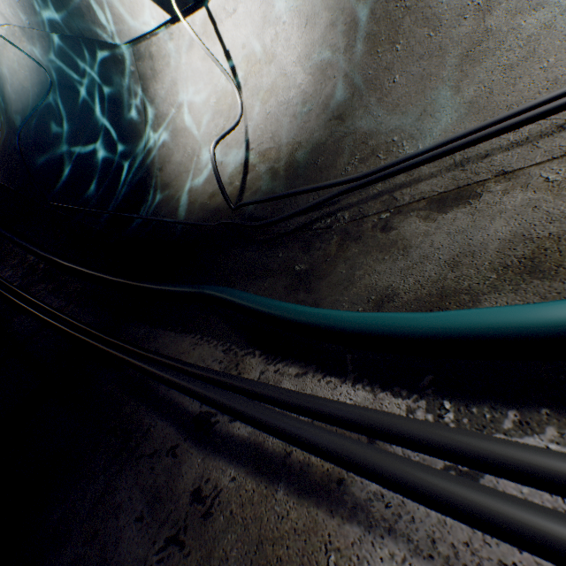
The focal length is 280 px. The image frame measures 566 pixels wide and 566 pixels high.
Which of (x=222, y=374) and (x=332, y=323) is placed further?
(x=222, y=374)

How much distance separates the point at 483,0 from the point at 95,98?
473 cm

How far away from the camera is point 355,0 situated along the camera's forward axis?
2.01 metres

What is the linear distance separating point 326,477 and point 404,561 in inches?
9.0

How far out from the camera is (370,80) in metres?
1.97

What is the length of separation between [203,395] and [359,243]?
1.02 metres

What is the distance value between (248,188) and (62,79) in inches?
161

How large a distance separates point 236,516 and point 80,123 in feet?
18.2

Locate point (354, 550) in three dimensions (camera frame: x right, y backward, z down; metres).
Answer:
(0.15, -0.59, 0.55)

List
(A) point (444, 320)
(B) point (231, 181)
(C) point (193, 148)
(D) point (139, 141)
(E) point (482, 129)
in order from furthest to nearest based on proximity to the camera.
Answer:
(D) point (139, 141), (C) point (193, 148), (B) point (231, 181), (E) point (482, 129), (A) point (444, 320)

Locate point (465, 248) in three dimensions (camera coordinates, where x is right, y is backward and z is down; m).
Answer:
(0.66, -1.03, -0.13)

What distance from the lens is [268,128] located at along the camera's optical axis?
8.53 ft

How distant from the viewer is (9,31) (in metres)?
4.39

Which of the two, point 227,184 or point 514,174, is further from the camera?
point 227,184

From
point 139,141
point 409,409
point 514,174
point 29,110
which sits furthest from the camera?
point 29,110

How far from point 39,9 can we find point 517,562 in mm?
6256

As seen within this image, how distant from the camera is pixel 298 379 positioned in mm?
1049

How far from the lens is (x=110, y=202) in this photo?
12.7 ft

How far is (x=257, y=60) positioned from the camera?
263 centimetres

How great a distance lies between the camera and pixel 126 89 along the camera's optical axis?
379 centimetres

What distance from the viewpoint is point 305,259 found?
1.69 metres

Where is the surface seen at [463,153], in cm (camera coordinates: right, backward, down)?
(86, -134, -61)

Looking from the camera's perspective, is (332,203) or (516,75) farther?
(332,203)
